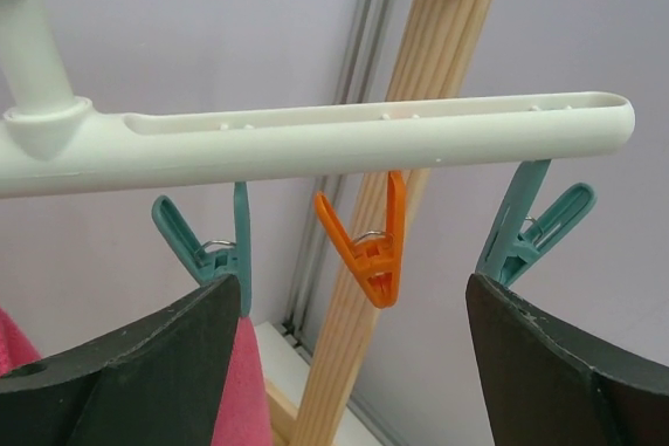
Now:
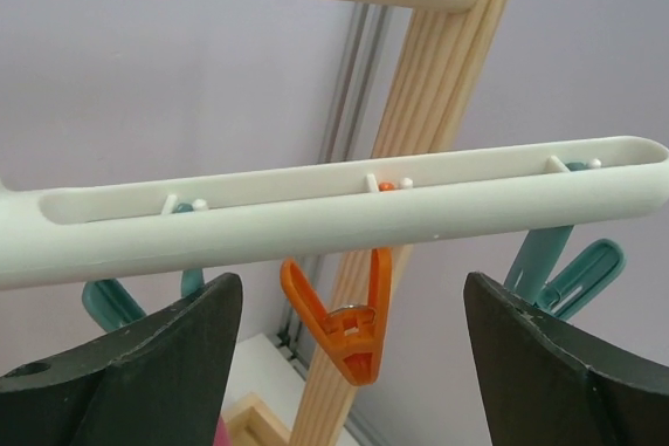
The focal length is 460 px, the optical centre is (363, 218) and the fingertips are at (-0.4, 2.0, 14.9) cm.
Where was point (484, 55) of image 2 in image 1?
[478, 33]
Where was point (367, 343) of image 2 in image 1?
[388, 263]
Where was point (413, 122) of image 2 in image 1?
[416, 92]
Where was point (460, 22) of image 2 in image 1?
[455, 4]
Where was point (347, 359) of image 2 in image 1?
[371, 281]
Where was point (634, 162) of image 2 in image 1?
[599, 106]
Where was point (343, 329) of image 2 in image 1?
[366, 256]
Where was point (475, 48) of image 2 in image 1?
[469, 27]
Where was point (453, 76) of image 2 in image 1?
[450, 52]
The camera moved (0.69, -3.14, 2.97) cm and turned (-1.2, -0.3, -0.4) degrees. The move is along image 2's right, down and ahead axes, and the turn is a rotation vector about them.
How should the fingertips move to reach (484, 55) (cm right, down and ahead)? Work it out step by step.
Match in image 1: (478, 33)
Lens distortion: small
With the camera's turn undone = (478, 33) rotated by (1.2, 0.3, 0.4) degrees = (483, 22)
Disparity in y = 22 - 55 = -33 px
Pixels from centre = 22 - 218 = -196 px
Depth = (focal length · move down - pixels from centre · move ahead) / disparity = (460 · (-3.14) - (-196) · 2.97) / (-33) = (-1444.4 - (-582.12)) / (-33) = -862.28 / (-33) = 26.1 cm
Right of the camera = (x - centre x) · depth / focal length = (484 - 363) · 26.1 / 460 = 6.9 cm
Down from the camera = (y - centre y) · depth / focal length = (55 - 218) · 26.1 / 460 = -9.2 cm
From the fingertips = (right, down, depth) - fingertips = (6.9, -9.2, 26.1) - (-0.4, 2.0, 14.9) = (7.3, -11.2, 11.2) cm
Would closing now pinch that exact spot? no
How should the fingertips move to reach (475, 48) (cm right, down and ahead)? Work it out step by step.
Match in image 1: (469, 27)
Lens distortion: small
With the camera's turn undone = (469, 27) rotated by (1.2, 0.3, 0.4) degrees = (474, 16)
Disparity in y = 16 - 48 = -32 px
Pixels from centre = 16 - 218 = -202 px
Depth = (focal length · move down - pixels from centre · move ahead) / disparity = (460 · (-3.14) - (-202) · 2.97) / (-32) = (-1444.4 - (-599.94)) / (-32) = -844.46 / (-32) = 26.4 cm
Right of the camera = (x - centre x) · depth / focal length = (475 - 363) · 26.4 / 460 = 6.4 cm
Down from the camera = (y - centre y) · depth / focal length = (48 - 218) · 26.4 / 460 = -9.8 cm
From the fingertips = (right, down, depth) - fingertips = (6.4, -9.8, 26.4) - (-0.4, 2.0, 14.9) = (6.8, -11.8, 11.5) cm
Would closing now pinch that exact spot? no
